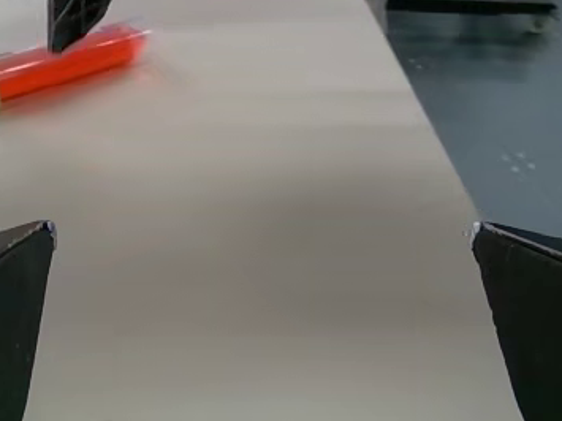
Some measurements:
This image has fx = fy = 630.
Estimate depth: the orange-red tube. Reply in plain English. It may not be in the frame, in which case answer "N/A".
The camera sees the orange-red tube at a depth of 0.365 m.
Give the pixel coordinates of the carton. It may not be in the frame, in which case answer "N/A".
N/A
What's the depth to pixel column 189, row 125? Reply in plain English.
The camera is separated from pixel column 189, row 125 by 0.354 m.
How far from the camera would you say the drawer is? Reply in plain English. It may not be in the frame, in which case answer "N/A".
N/A
Depth estimate for pixel column 540, row 250, please. Reply in plain English.
Pixel column 540, row 250 appears at a camera distance of 0.089 m.
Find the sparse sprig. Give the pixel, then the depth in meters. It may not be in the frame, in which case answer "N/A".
N/A
